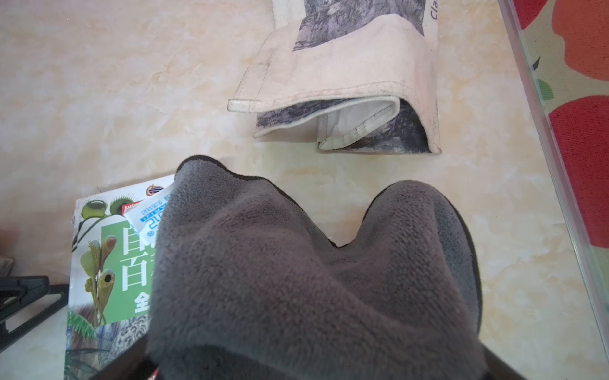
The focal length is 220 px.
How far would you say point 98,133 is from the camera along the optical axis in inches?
12.72

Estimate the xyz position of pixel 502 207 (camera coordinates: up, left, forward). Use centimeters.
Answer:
(-2.0, -24.1, 26.6)

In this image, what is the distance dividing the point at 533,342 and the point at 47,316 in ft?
1.737

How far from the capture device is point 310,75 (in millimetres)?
235

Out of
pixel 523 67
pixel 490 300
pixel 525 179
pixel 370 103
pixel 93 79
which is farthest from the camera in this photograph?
pixel 93 79

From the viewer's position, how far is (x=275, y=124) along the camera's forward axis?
26.7 centimetres

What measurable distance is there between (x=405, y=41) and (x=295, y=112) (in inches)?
5.06

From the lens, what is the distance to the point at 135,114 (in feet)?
1.075

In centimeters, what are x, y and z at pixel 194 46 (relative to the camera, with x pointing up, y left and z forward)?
(22.1, 18.2, 35.3)

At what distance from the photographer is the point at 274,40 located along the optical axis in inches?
12.04

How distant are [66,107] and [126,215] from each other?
0.747ft

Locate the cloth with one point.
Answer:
(295, 282)

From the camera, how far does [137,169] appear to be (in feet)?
1.002

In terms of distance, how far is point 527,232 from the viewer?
259 mm

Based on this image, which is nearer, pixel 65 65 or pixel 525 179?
pixel 525 179

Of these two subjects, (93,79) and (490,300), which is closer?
(490,300)

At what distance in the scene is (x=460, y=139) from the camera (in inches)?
11.37

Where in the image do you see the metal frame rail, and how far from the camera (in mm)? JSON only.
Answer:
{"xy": [558, 165], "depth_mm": 275}

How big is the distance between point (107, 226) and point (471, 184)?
45.0 cm
